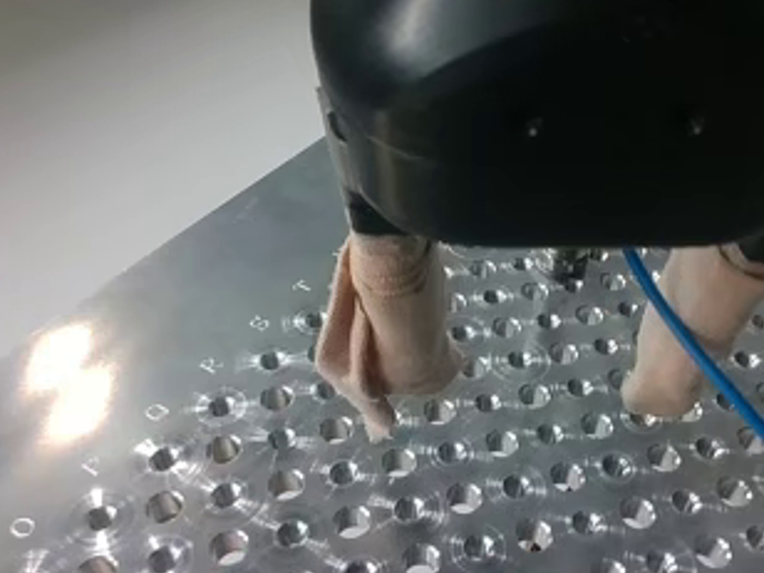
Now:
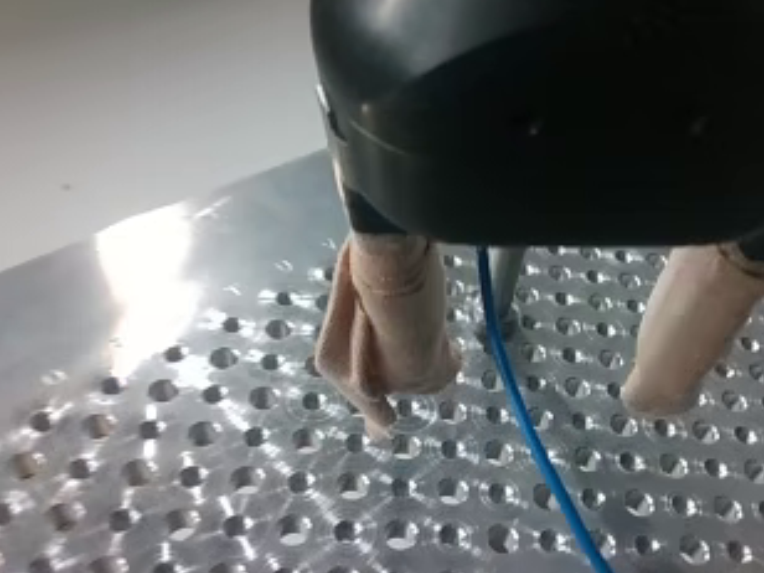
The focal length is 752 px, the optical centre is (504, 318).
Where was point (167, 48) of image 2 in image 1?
[123, 66]
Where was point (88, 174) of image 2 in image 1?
[98, 206]
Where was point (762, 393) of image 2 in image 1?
out of view
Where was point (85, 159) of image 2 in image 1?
[89, 192]
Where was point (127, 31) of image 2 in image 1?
[74, 56]
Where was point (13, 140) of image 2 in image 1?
[3, 187]
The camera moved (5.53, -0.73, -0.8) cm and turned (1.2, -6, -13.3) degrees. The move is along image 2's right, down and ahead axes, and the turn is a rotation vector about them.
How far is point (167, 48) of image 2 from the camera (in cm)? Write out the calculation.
In image 1: (123, 66)
Lens distortion: small
With the camera's turn undone = (123, 66) rotated by (-1.2, 6, 13.3) degrees = (281, 25)
Parallax in x = 281 - 167 = 114 px
Pixels from centre = 281 - 504 = -223 px
Depth = (focal length * move right - pixels from centre * move ahead) / parallax = (752 * 5.53 - (-223) * (-0.8)) / 114 = (4158.56 - 178.4) / 114 = 3980.16 / 114 = 34.9 cm
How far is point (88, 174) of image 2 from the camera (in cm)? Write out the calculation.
In image 1: (98, 206)
Lens distortion: small
With the camera's turn undone = (98, 206) rotated by (-1.2, 6, 13.3) degrees = (228, 150)
Parallax in x = 228 - 88 = 140 px
Pixels from centre = 228 - 504 = -276 px
Depth = (focal length * move right - pixels from centre * move ahead) / parallax = (752 * 5.53 - (-276) * (-0.8)) / 140 = (4158.56 - 220.8) / 140 = 3937.76 / 140 = 28.1 cm
